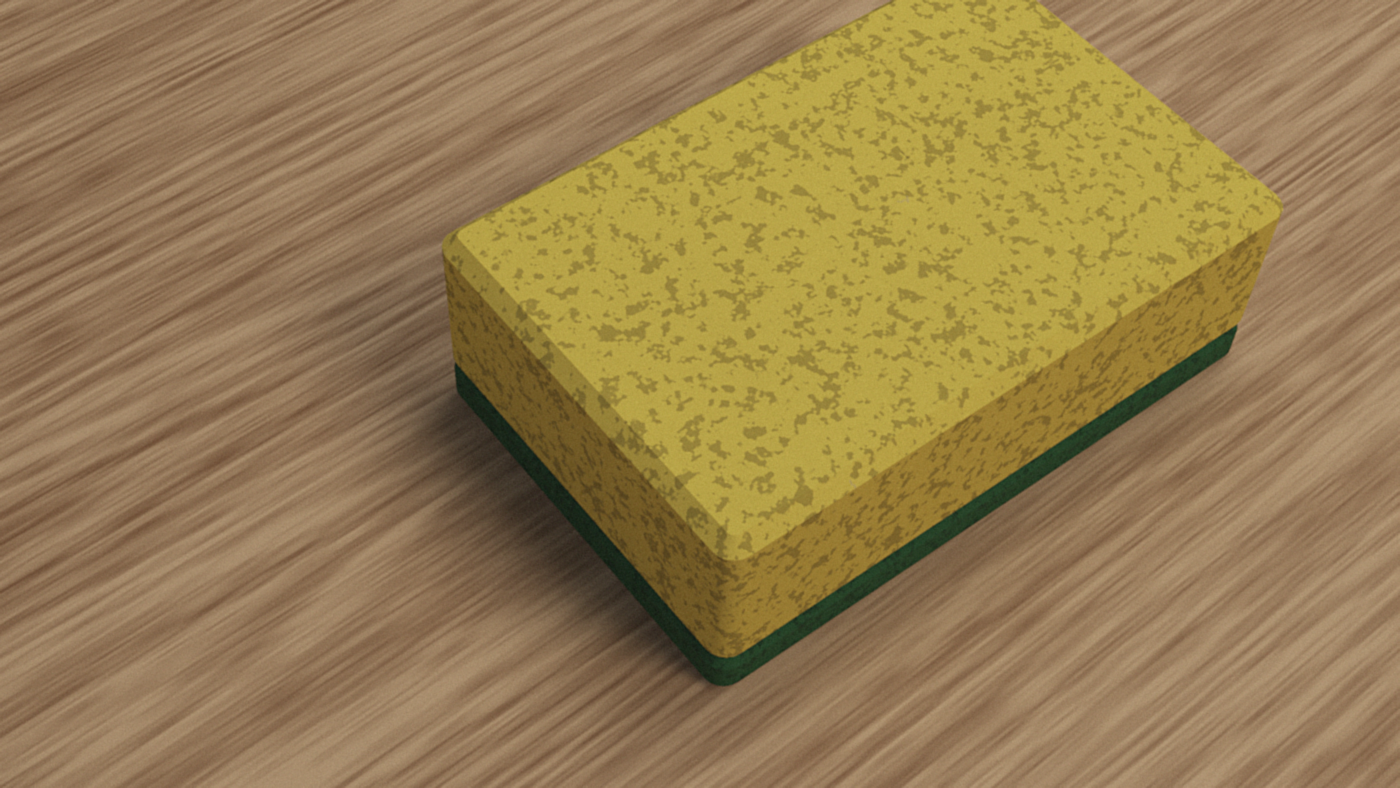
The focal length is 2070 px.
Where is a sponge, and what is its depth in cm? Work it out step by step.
Pixel: (848, 310)
Opposite edges: (543, 491), (1144, 89)
Apparent span = sqrt((1144 - 543)^2 + (491 - 89)^2) = 723 px
True span ≈ 9.4 cm
Depth = focal length * true span / apparent span = 2070 * 9.4 / 723 = 26.9 cm
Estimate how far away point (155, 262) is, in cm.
28.9
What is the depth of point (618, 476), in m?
0.241
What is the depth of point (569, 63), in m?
0.316
